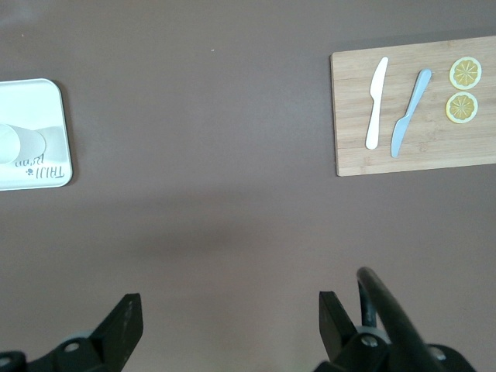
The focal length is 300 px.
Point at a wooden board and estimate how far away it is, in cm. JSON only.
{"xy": [436, 142], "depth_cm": 58.0}
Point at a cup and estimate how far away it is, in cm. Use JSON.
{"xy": [21, 143], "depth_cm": 56.8}
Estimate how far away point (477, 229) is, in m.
0.611
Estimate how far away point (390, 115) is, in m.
0.577
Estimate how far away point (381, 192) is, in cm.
61.0
